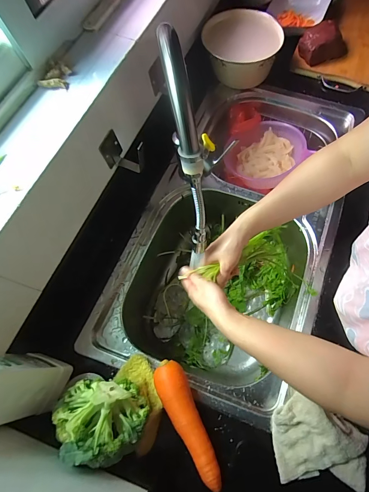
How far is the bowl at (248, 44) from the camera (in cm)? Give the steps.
Endpoints: (201, 38), (284, 38)
Actual size ~ 22.5 cm
Size in the image = 284 - 201 = 83 px
Focal length ~ 290 px
Depth = focal length * actual size / size in the image = 290 * 22.5 / 83 = 78.6 cm
